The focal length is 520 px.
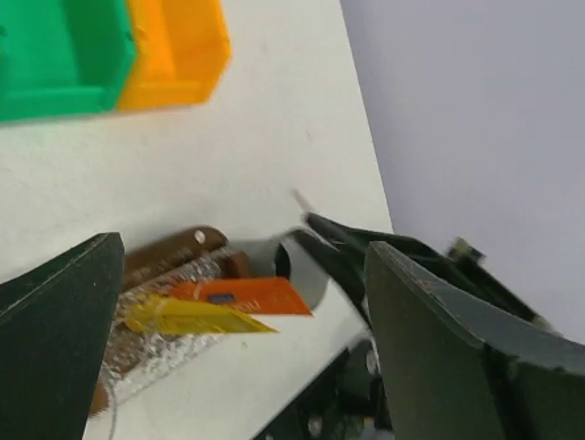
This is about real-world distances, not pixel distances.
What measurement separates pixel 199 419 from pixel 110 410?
12.0cm

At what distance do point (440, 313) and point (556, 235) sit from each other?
0.826 m

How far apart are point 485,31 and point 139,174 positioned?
57.3 cm

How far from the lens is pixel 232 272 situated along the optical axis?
1.570 ft

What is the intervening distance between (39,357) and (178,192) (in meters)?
0.476

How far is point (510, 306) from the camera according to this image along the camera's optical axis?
261mm

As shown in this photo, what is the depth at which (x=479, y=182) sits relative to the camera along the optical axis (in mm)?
867

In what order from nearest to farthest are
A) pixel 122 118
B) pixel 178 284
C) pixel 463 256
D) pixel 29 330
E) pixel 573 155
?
pixel 29 330 → pixel 463 256 → pixel 178 284 → pixel 122 118 → pixel 573 155

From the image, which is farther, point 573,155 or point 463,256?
point 573,155

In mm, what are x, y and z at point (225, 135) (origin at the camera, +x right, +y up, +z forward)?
(-82, 102, 625)

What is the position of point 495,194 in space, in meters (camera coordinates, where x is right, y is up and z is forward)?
(0.327, 0.043, 0.859)

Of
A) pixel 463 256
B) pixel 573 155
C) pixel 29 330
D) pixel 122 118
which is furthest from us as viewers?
pixel 573 155

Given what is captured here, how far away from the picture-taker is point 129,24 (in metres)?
0.426

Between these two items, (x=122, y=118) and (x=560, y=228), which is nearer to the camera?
(x=122, y=118)

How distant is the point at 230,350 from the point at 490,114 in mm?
539

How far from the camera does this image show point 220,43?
1.702ft

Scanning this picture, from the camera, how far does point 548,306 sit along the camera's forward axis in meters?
0.862

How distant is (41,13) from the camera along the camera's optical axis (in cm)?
44.2

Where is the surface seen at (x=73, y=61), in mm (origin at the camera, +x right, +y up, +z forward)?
(-204, 147, 464)

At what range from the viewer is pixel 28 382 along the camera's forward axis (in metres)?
0.091

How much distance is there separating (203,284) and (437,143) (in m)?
0.566

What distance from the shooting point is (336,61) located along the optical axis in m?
0.838

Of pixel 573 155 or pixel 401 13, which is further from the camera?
pixel 401 13
